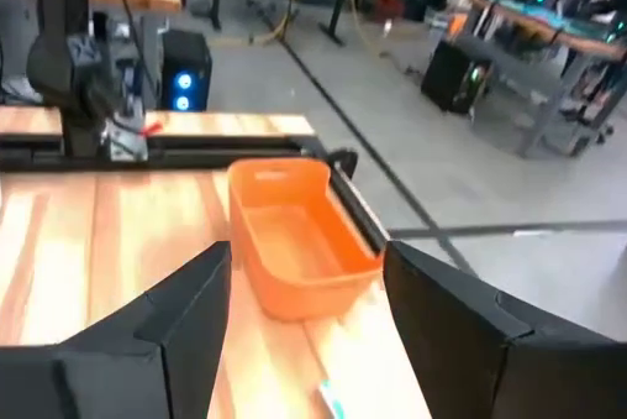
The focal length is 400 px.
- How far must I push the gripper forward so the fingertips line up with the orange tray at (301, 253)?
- Approximately 0.358 m.
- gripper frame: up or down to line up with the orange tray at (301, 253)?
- Down.
